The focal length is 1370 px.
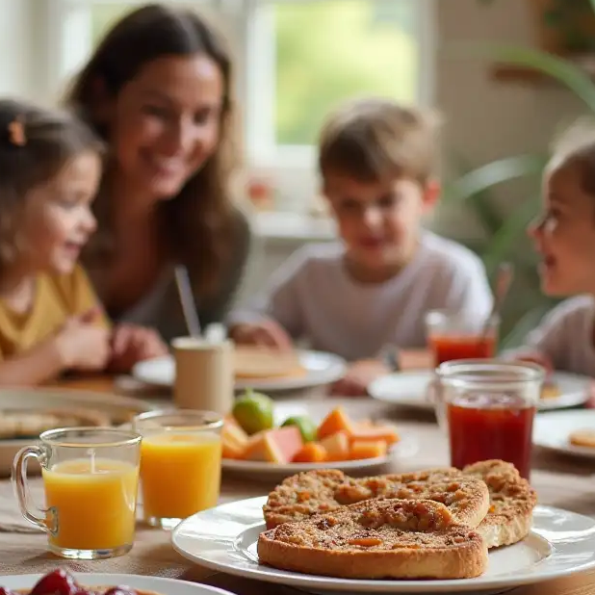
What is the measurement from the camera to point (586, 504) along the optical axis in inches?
57.7

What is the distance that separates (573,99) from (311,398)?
1975 millimetres

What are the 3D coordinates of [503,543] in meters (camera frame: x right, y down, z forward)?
(0.18, 0.21, 1.19)

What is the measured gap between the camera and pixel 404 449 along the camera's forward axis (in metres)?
1.60

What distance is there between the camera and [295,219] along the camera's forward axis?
179 inches

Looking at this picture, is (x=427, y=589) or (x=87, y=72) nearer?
(x=427, y=589)

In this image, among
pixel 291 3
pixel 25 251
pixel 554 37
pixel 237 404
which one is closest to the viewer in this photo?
pixel 237 404

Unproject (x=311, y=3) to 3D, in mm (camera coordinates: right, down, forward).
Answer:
(48, -1018, 4708)

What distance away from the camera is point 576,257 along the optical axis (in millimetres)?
2311

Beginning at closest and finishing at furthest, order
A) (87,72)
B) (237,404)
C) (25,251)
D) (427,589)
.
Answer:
(427,589) → (237,404) → (25,251) → (87,72)

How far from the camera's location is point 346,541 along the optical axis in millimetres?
1115

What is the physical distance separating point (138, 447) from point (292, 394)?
3.03 ft

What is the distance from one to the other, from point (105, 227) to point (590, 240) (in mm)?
1135

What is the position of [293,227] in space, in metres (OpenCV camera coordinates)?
(-0.01, -0.22, 4.35)

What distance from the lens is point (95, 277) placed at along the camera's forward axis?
294cm

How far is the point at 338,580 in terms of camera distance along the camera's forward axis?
106cm

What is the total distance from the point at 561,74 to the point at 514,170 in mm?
292

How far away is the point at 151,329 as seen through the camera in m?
2.82

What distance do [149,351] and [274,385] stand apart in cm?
36

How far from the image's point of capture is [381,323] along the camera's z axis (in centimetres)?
297

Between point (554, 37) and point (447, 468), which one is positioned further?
point (554, 37)

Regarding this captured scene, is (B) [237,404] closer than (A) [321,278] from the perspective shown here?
Yes

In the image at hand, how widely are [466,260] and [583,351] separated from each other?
2.12 ft
